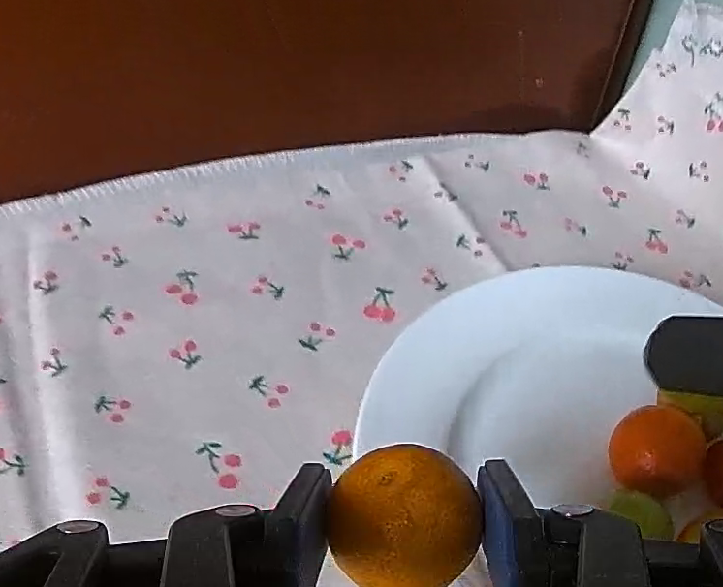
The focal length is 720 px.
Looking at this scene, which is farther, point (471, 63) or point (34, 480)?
point (471, 63)

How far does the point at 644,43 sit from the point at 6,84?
1.110 ft

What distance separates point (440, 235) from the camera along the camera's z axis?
32.0 cm

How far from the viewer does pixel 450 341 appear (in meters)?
0.260

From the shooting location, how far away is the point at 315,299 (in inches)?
11.09

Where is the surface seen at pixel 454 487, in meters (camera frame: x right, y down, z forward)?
(0.017, 0.036, 0.131)

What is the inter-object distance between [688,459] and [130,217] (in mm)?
239

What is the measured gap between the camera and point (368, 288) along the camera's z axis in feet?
0.953

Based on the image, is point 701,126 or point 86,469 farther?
point 701,126

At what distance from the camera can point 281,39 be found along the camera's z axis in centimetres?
29.8

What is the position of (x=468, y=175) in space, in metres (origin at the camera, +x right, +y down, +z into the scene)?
(0.052, -0.058, 0.350)

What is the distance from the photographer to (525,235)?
12.89 inches

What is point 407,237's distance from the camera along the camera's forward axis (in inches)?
12.45

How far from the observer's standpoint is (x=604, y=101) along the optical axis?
40.0 cm

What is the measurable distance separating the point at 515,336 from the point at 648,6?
0.230m

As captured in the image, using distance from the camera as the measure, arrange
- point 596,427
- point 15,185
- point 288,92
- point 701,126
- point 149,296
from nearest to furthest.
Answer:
point 596,427, point 149,296, point 15,185, point 288,92, point 701,126

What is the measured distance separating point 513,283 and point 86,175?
0.192m

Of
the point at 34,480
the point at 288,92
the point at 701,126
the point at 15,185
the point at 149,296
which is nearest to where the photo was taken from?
the point at 34,480

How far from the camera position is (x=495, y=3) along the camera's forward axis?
0.326 meters

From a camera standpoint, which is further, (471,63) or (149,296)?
(471,63)

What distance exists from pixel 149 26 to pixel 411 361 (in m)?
0.167

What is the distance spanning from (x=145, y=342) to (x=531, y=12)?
242 mm

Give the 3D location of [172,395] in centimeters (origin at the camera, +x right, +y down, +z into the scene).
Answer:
(-6.5, 3.5, 24.1)
